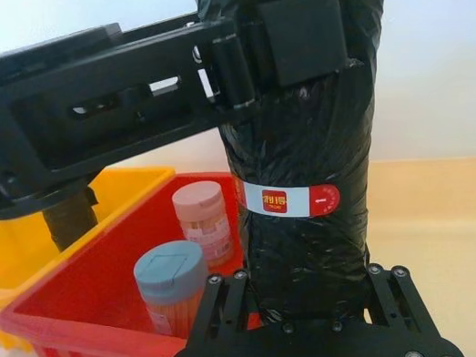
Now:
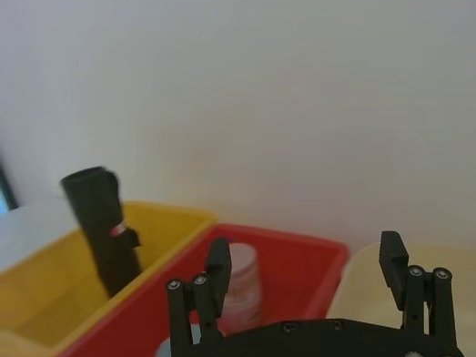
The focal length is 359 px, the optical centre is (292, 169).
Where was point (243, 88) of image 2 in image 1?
hidden
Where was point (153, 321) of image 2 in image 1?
[121, 265]
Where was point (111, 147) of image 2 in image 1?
hidden
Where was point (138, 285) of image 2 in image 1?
[102, 228]
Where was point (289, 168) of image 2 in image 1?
hidden
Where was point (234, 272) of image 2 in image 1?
[201, 202]
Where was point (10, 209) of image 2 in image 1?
out of view
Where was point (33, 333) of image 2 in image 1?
out of view
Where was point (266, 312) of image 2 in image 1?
[235, 248]
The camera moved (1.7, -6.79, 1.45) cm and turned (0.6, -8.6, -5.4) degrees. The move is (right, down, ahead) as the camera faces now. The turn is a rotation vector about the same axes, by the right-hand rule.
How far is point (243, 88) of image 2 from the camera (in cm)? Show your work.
Match in image 1: hidden, so can't triangulate
Estimated depth ~ 43.3 cm
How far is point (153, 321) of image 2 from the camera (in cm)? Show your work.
Match in image 1: (121, 265)
Lens distortion: small
With the camera's turn undone = (121, 265) rotated by (-0.6, 8.6, 5.4) degrees = (175, 250)
Disparity in y = 250 - 321 = -71 px
Pixels from centre = 250 - 169 = 81 px
Depth = (focal length * move down - pixels from centre * move ahead) / disparity = (359 * (-6.79) - 81 * 1.45) / (-71) = (-2437.61 - 117.45) / (-71) = -2555.06 / (-71) = 36.0 cm
